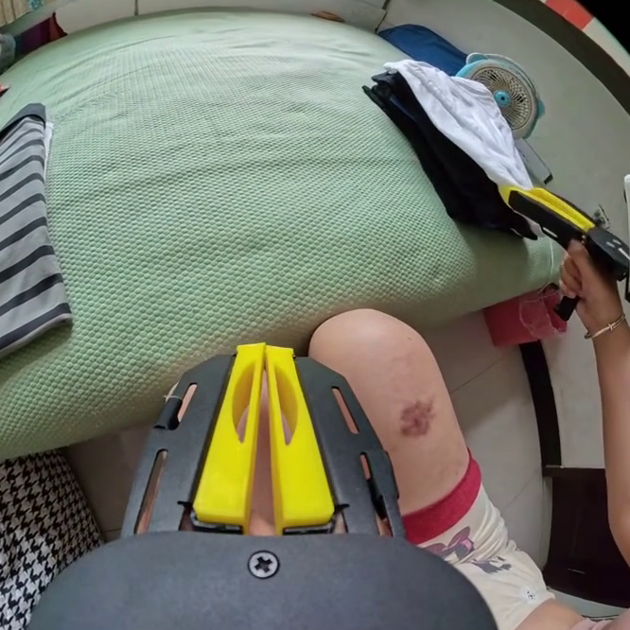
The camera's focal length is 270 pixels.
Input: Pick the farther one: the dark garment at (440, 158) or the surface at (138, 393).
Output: dark garment at (440, 158)
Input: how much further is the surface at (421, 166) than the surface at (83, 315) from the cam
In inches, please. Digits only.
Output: 10.5
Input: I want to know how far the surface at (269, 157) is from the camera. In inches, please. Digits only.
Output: 14.6
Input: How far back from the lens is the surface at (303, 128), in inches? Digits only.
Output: 16.6
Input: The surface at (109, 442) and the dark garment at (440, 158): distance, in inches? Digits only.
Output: 41.0
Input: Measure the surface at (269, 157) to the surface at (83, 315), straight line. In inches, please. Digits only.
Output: 13.3
